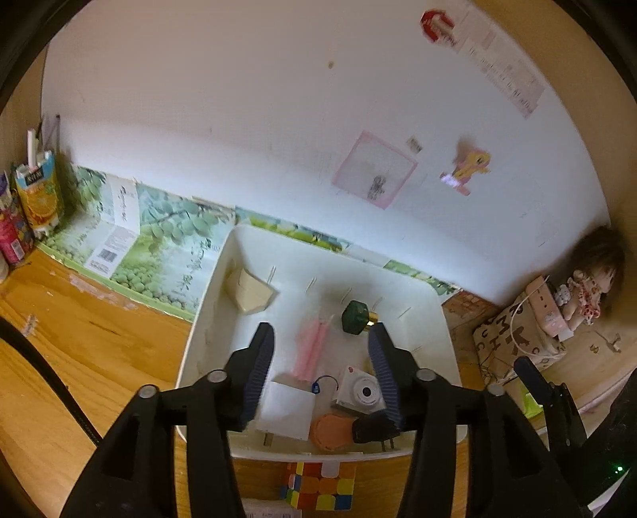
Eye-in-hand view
Where along the depth axis is the black adapter at pixel 372,428, counting from the camera (centimetres)? Number only.
21.3
Where along the depth axis is the surface at 200,372, counting from the camera (centimetres)? Number only.
21.6
Where along the depth axis is the cream-coloured angular block at pixel 250,294, counting from the camera (centimetres)? Number only.
29.9
Where along the depth axis is the white square box at pixel 289,410, counting from the camera (centimetres)? Number only.
21.9
Where along the depth axis is the white rectangular plastic bin at pixel 440,320, counting from the camera (centimetres)? Number only.
32.2
Where along the depth axis is the round orange disc at pixel 330,431, counting from the camera (centimetres)? Number only.
22.6
At what distance from the camera does the surface at 209,149 appear (centimetres)? Number only.
22.6
How far does the cream-coloured angular block at pixel 250,294 sit from the white square box at pixel 289,410 (centimetres)? Number only.
14.9
